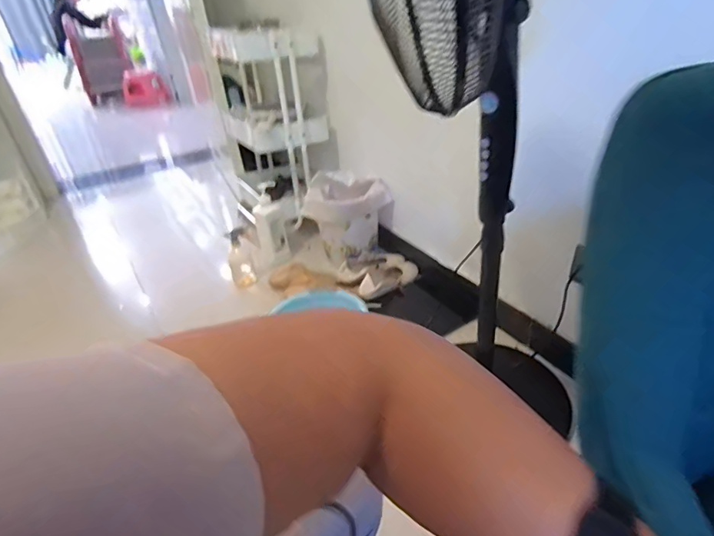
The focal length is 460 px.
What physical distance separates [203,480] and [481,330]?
2.923 feet

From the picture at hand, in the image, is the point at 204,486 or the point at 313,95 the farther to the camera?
the point at 313,95

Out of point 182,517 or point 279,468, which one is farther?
point 279,468

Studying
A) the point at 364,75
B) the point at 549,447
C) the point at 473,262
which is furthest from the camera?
the point at 364,75

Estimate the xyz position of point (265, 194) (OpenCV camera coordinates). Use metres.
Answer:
(-0.305, -0.245, 1.638)

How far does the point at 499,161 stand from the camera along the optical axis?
0.75 meters

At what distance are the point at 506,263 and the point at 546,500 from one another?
1119 mm

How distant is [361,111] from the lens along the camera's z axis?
8.327 ft

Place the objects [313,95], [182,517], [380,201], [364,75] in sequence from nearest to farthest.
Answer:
[182,517] → [380,201] → [313,95] → [364,75]

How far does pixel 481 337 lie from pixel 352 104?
1.89 metres

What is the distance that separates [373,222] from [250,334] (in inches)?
54.96

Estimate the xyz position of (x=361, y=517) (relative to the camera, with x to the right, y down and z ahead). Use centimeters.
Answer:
(0.6, 23.5, 42.4)

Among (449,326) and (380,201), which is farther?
(380,201)

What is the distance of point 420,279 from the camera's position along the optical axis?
149.6 centimetres

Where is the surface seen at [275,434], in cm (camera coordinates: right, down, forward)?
(-3.2, 6.8, 18.9)

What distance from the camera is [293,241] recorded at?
1.80 m

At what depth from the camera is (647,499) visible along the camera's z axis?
24.0 cm

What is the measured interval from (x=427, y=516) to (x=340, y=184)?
5.016ft

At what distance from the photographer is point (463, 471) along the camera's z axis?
192 millimetres

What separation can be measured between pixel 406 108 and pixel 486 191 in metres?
1.85

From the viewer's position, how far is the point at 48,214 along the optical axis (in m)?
2.17

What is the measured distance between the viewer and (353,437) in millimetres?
202

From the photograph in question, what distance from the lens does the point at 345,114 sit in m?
2.58
